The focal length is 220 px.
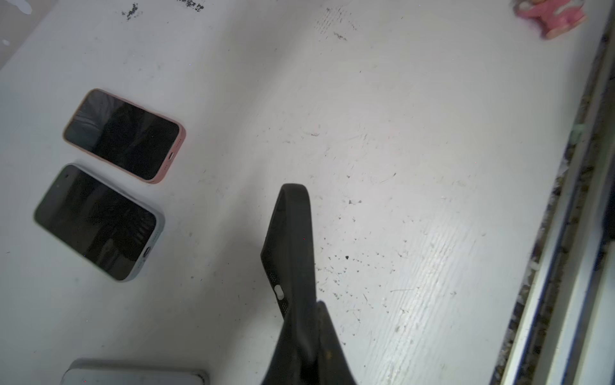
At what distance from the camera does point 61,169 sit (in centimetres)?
26.9

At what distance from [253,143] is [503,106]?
269 mm

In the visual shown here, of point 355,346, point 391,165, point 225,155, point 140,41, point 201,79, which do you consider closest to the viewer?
point 355,346

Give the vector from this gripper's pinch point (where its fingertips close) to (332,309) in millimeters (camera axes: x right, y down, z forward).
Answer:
(25, 54, 106)

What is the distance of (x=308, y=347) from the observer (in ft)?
0.22

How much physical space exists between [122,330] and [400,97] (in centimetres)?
36.9

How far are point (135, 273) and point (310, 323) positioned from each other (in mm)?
244

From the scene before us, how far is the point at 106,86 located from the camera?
0.29 meters

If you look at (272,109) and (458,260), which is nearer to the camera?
(458,260)

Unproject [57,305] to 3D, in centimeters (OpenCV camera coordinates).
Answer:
(-26.4, 11.7, 23.0)

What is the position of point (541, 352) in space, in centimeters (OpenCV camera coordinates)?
(19.6, 12.8, 17.9)

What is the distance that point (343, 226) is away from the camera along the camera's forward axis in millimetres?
216

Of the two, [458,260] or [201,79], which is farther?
[201,79]

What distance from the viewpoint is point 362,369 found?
0.19 meters

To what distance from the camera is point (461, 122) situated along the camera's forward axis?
227 mm

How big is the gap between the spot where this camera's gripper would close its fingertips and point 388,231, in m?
0.14

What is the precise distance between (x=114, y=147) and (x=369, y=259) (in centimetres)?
31.1

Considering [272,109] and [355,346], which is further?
[272,109]

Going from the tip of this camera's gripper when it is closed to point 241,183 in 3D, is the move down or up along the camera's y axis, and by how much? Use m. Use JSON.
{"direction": "up", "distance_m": 0.055}

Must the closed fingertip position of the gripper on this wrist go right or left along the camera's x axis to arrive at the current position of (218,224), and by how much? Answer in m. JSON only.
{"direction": "left", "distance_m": 0.092}

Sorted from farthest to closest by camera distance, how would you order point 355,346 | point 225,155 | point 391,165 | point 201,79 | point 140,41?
point 140,41, point 201,79, point 225,155, point 391,165, point 355,346

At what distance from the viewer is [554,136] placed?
214mm

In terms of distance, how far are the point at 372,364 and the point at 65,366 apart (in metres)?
0.30

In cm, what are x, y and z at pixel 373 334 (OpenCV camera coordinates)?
(6.0, 12.2, 19.2)

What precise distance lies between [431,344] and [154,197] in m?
0.31

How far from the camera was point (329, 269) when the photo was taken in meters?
0.21

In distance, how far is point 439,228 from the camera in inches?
8.12
